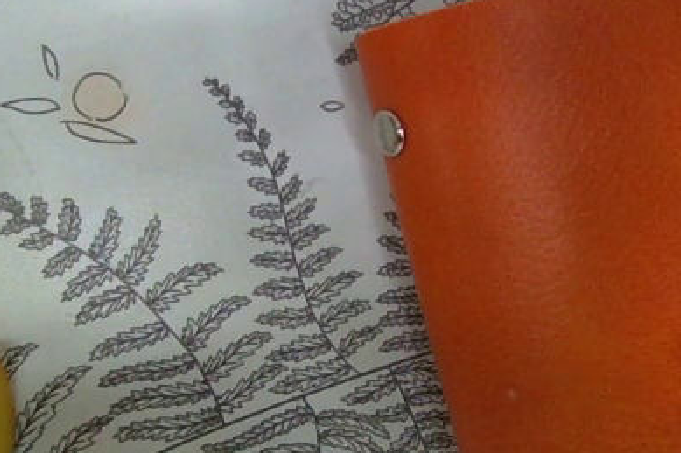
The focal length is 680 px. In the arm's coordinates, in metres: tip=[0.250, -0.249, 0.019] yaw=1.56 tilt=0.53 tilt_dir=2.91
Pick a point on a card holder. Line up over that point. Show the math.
Card holder: pixel (639, 174)
Where the gripper would land: (344, 372)
Offset right in the picture: about 0.037 m
Offset up in the picture: about 0.028 m
Picture right, in the arm's axes = (cos(yaw), sin(yaw)) = (cos(1.56), sin(1.56)) = (0.011, 1.000)
Picture up, in the arm's axes = (-sin(yaw), cos(yaw)) = (-1.000, 0.011)
Move = offset right * picture right + offset up * picture up = 0.037 * (0.011, 1.000) + 0.028 * (-1.000, 0.011) = (-0.028, 0.037) m
Target = tip + move = (0.250, -0.249) + (-0.028, 0.037) = (0.222, -0.212) m
Distance to move = sqrt((-0.028)^2 + 0.037^2) = 0.046 m
Already lined up (within 0.02 m)? 0.046 >= 0.02, so no
